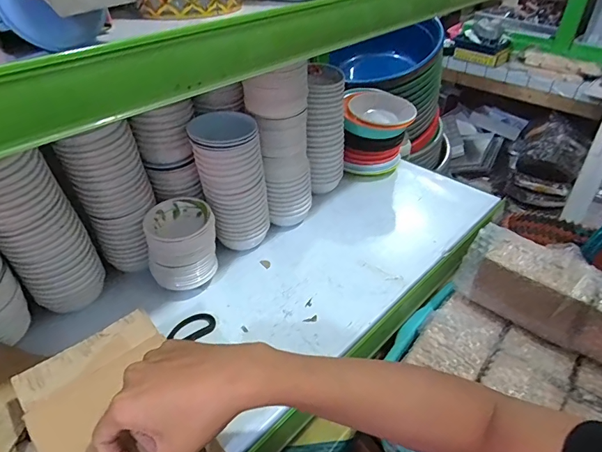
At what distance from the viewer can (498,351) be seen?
546mm

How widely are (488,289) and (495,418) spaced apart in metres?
0.28

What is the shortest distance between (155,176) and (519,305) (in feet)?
1.72

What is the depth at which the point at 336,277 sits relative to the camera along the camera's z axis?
605 mm

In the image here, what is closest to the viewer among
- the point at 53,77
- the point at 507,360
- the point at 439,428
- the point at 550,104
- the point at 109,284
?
the point at 53,77

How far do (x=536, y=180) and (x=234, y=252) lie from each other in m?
1.72

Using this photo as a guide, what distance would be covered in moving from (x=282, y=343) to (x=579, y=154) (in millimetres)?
1880

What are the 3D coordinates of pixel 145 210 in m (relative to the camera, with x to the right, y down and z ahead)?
(-0.211, -0.021, 0.558)

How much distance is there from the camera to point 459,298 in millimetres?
612

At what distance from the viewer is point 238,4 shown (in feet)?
1.20

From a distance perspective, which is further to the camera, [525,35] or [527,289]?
[525,35]

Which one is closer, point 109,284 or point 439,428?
point 439,428

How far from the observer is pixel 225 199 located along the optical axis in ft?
1.88

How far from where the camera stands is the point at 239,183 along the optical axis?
551 mm

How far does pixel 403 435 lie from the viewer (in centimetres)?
33.4

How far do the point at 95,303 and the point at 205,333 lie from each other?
6.73 inches

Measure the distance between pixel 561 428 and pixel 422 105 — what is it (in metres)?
0.96

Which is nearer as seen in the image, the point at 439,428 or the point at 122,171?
the point at 439,428

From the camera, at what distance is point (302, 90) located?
56.3cm

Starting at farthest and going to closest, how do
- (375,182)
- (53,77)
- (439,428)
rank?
(375,182), (439,428), (53,77)

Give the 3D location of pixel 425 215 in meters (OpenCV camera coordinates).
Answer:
(0.216, -0.018, 0.715)

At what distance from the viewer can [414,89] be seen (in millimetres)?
1088

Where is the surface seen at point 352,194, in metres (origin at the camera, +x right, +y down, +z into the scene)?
(0.098, -0.059, 0.782)
